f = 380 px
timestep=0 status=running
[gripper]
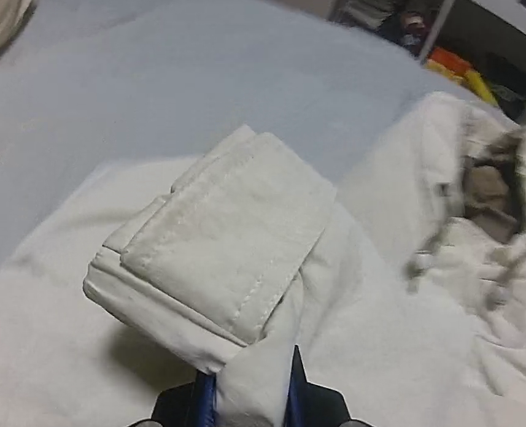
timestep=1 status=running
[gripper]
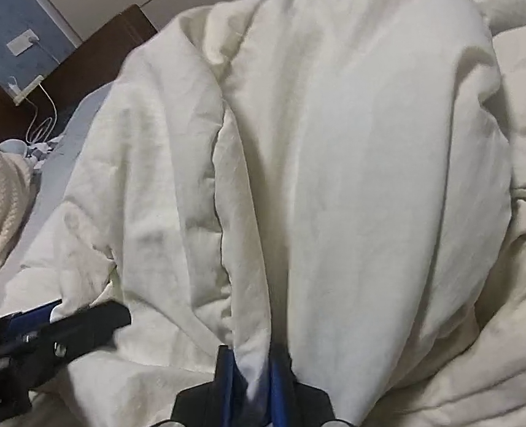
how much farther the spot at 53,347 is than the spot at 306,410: 4.6cm.
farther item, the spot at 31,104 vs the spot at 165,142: The spot at 31,104.
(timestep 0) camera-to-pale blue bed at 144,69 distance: 47.7cm.
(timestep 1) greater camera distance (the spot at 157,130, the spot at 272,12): The spot at 272,12.
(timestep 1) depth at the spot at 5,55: 134.0cm.
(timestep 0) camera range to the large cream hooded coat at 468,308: 25.9cm.
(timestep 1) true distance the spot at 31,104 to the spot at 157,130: 153.4cm.
